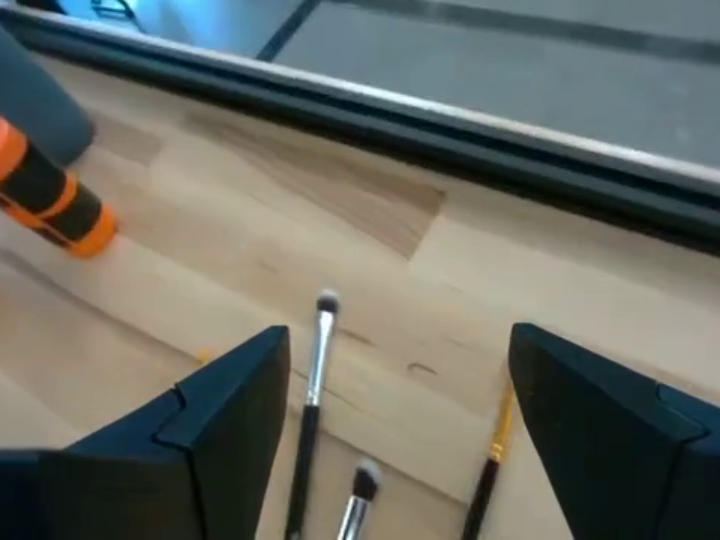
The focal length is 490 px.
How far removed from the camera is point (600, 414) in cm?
7.4

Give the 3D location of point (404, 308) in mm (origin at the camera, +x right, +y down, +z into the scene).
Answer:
(19, 16, 210)

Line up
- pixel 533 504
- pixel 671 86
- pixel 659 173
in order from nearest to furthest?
pixel 533 504 < pixel 659 173 < pixel 671 86

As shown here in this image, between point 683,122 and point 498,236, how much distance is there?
1222 millimetres

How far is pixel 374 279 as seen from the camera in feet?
0.72

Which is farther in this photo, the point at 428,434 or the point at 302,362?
the point at 302,362

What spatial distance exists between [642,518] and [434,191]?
0.18 m

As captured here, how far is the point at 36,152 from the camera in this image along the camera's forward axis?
224mm

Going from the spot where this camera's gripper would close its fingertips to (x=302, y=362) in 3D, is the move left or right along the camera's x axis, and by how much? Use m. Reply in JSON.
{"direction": "left", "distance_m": 0.036}

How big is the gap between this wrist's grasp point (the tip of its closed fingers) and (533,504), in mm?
98

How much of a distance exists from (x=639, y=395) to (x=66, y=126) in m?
0.33

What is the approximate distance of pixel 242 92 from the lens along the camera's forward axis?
0.898ft

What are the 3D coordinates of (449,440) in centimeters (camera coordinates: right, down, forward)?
(3.3, 6.3, 18.2)

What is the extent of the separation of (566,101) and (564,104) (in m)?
0.01

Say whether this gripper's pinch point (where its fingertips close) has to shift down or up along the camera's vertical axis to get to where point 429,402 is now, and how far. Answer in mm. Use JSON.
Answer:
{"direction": "down", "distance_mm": 34}

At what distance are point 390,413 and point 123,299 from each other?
0.490ft

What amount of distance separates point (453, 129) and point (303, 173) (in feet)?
0.26

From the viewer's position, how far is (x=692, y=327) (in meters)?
0.18

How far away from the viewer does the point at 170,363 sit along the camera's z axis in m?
0.23

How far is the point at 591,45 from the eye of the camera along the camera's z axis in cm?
131.8

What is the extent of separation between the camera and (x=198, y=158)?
28.0cm

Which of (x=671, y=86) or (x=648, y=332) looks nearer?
(x=648, y=332)

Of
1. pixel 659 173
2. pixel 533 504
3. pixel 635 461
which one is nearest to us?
pixel 635 461

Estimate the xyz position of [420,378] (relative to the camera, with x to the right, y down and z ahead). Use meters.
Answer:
(0.024, 0.043, 0.194)

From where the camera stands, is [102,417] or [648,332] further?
[102,417]

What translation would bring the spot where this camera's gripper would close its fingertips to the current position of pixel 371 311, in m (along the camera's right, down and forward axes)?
(-0.007, 0.000, 0.103)

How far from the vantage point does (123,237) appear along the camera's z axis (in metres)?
0.27
